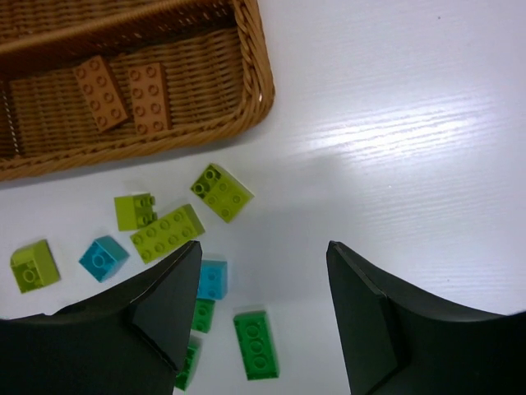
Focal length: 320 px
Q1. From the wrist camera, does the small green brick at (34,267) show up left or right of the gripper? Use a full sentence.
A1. From the hand's current position, the small green brick at (34,267) is to the left.

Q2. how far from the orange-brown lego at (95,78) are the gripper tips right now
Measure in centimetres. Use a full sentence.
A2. Measured at the fingertips, my distance to the orange-brown lego at (95,78) is 24.9 centimetres.

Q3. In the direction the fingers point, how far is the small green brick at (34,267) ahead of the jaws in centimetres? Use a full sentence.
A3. For the fingertips to be even with the small green brick at (34,267), the arm must advance 8.7 centimetres.

